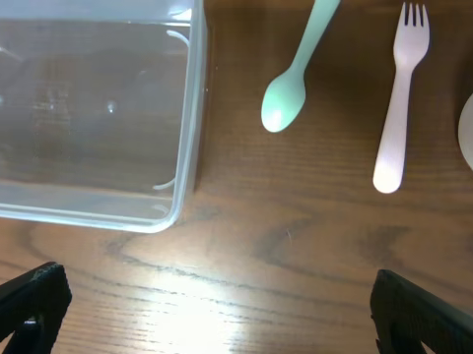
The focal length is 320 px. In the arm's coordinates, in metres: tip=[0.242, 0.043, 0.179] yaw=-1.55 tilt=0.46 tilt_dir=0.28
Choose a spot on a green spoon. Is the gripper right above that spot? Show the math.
Green spoon: at (284, 97)
Where the gripper would land: (242, 218)
Offset right in the picture ≈ 0.034 m
Offset up in the picture ≈ 0.103 m
Picture right, in the arm's axes = (cos(yaw), sin(yaw)) = (cos(-1.55), sin(-1.55)) = (0.021, -1.000)
Picture up, in the arm's axes = (-sin(yaw), cos(yaw)) = (1.000, 0.021)
Move = offset right * picture right + offset up * picture up = 0.034 * (0.021, -1.000) + 0.103 * (1.000, 0.021) = (0.104, -0.032) m
Target = tip + move = (0.242, 0.043) + (0.104, -0.032) = (0.346, 0.011) m
Distance to move = sqrt(0.104^2 + (-0.032)^2) = 0.109 m
Lined up (within 0.02 m)? 0.109 >= 0.02, so no
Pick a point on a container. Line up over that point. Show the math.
Container: at (54, 84)
Where the gripper would land: (242, 218)
Offset right in the picture ≈ -0.181 m
Offset up in the picture ≈ 0.126 m
Picture right, in the arm's axes = (cos(yaw), sin(yaw)) = (cos(-1.55), sin(-1.55)) = (0.021, -1.000)
Picture up, in the arm's axes = (-sin(yaw), cos(yaw)) = (1.000, 0.021)
Move = offset right * picture right + offset up * picture up = -0.181 * (0.021, -1.000) + 0.126 * (1.000, 0.021) = (0.122, 0.184) m
Target = tip + move = (0.242, 0.043) + (0.122, 0.184) = (0.364, 0.227) m
Distance to move = sqrt(0.122^2 + 0.184^2) = 0.221 m
Lined up already (within 0.02 m)? 0.221 >= 0.02, so no
